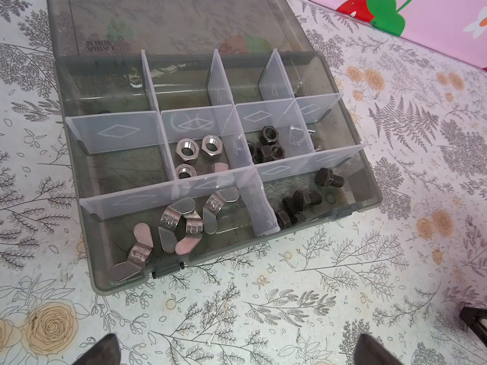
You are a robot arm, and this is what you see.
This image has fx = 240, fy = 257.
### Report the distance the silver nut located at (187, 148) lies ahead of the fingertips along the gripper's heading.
About 8 in.

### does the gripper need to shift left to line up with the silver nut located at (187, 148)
Yes

